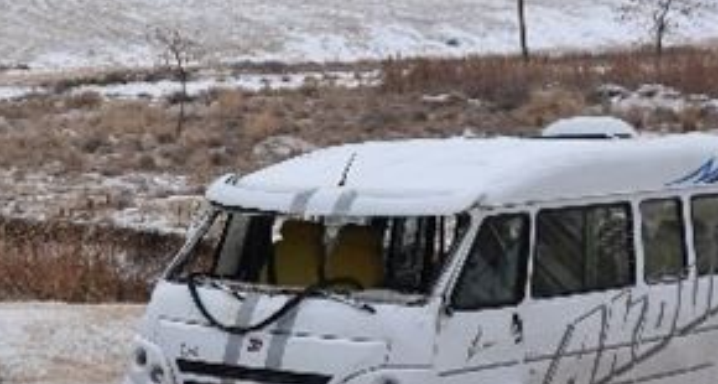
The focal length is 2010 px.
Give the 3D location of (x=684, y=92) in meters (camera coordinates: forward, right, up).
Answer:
(46.35, 7.36, 2.25)

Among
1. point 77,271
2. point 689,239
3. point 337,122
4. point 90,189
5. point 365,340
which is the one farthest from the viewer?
point 337,122

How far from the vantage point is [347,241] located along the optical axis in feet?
41.2

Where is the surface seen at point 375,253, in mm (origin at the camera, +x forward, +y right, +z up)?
(12456, 98, -381)

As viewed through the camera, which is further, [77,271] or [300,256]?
[77,271]

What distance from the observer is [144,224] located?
27.8 meters

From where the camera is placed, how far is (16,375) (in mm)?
17488

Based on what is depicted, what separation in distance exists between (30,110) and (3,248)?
22546 millimetres

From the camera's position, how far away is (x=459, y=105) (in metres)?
44.6

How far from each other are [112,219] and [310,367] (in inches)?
665

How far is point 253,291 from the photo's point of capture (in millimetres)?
12324

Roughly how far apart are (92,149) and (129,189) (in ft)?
19.5

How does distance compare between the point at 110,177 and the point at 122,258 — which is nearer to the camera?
the point at 122,258

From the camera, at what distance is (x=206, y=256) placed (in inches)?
513

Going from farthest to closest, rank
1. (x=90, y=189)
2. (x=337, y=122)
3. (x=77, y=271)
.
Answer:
(x=337, y=122), (x=90, y=189), (x=77, y=271)

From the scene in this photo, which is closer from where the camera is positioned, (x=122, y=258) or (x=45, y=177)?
(x=122, y=258)

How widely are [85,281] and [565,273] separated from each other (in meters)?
11.3

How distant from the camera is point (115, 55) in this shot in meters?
76.5

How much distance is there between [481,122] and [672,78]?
8215 millimetres

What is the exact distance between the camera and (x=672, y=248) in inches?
556

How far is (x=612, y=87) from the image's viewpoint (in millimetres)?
46892

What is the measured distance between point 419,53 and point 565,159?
212 feet

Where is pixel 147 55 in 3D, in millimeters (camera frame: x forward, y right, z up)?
(76349, -8048, 5187)
